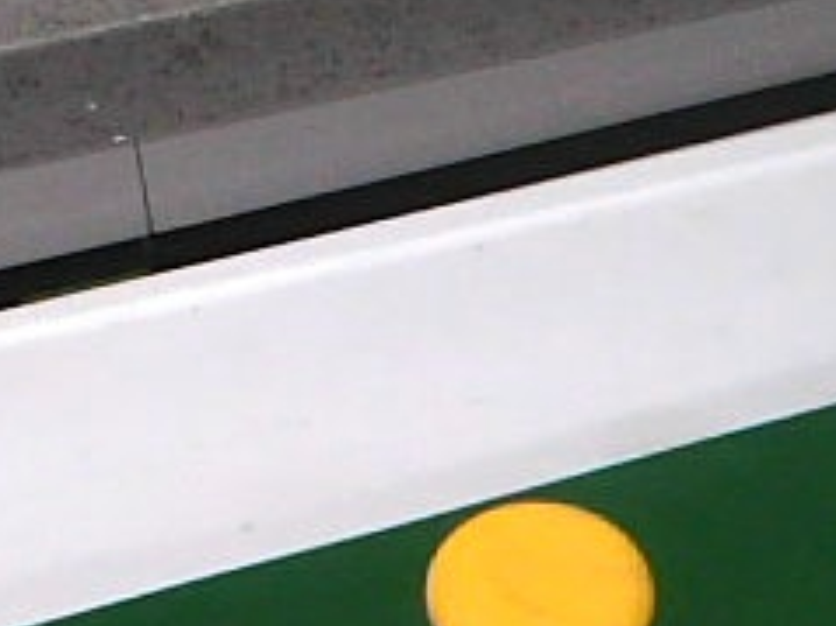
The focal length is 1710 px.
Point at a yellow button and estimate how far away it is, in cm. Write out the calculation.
Position in the image: (543, 589)
Endpoints: (428, 592), (652, 592)
Span in the image = 652 − 428 = 224 px
Real span ≈ 3.7 cm
Depth = focal length × real span / span in the image = 1710 × 3.7 / 224 = 28.2 cm
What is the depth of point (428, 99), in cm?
55.0
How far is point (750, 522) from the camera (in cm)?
38.8
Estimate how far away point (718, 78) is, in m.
0.58
